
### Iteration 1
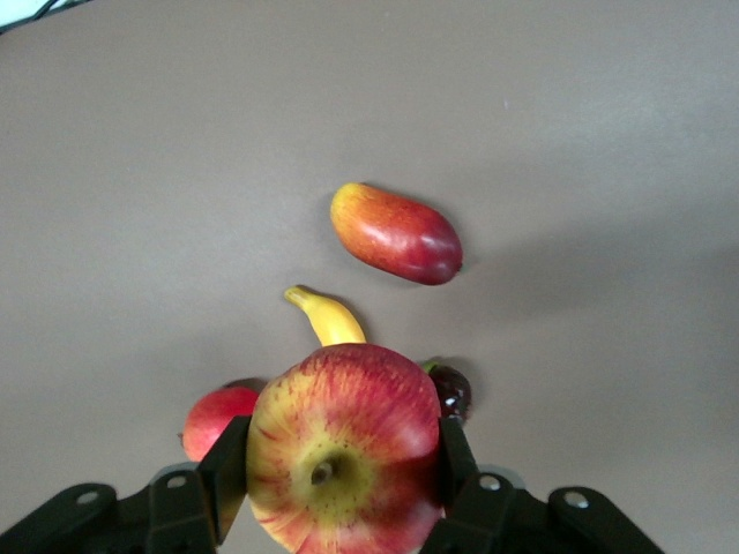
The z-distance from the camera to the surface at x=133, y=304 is 44.0 cm.
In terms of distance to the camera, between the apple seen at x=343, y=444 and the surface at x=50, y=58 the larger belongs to the surface at x=50, y=58.
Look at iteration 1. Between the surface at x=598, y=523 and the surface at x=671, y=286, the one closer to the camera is the surface at x=598, y=523.

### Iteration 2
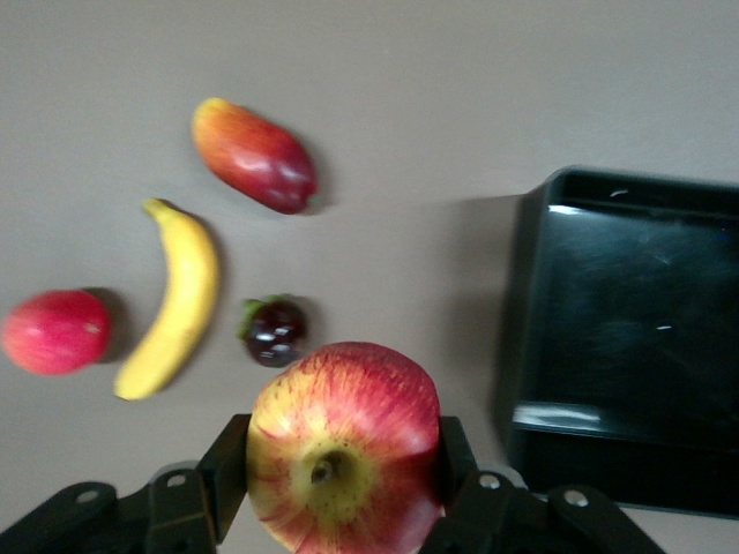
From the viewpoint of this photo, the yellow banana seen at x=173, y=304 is 39.4 cm away.
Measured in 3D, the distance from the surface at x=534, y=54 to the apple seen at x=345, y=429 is 38.6 cm.
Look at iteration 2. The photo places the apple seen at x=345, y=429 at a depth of 13.4 cm.

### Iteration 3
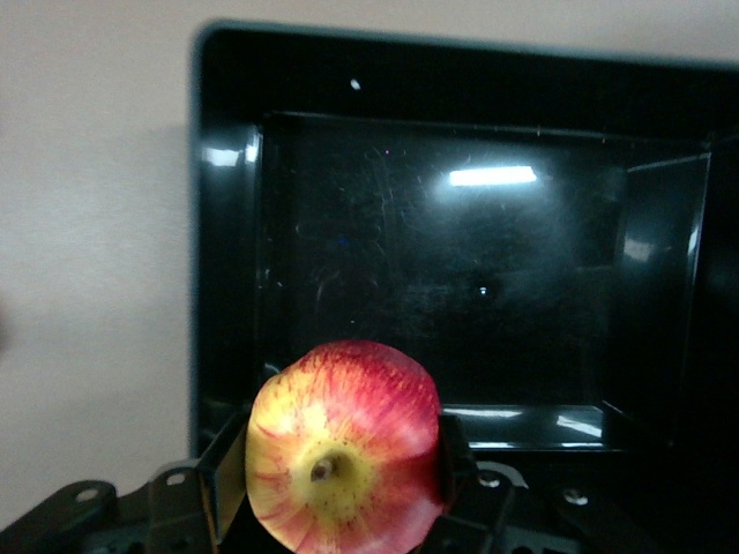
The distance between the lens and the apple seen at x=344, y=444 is 13.4 cm.
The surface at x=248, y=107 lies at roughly 25.3 cm from the camera.
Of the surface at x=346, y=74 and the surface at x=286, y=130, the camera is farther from the surface at x=286, y=130.
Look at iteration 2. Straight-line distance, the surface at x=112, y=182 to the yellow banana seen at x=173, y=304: 13.5 cm.
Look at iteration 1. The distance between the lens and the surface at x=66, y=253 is 43.6 cm.
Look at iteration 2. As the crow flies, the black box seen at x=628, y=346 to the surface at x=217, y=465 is 41.1 cm.
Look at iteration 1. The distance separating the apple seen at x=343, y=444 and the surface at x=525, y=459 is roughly 36.6 cm.
